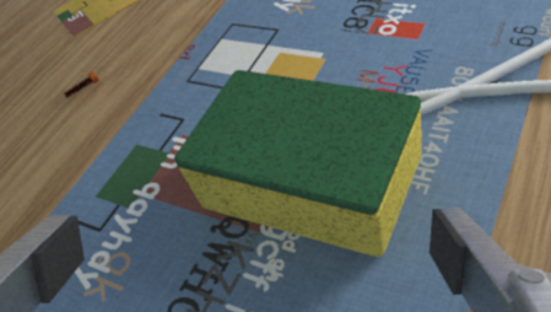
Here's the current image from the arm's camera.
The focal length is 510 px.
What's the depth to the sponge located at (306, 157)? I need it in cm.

About 21.5 cm.

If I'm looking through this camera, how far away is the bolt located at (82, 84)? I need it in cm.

About 35.1 cm.

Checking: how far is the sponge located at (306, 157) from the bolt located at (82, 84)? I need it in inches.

About 8.0 in.

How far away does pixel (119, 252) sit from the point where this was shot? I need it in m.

About 0.257 m.

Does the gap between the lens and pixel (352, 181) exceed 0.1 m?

Yes.

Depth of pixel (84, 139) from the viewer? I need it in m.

About 0.322 m.

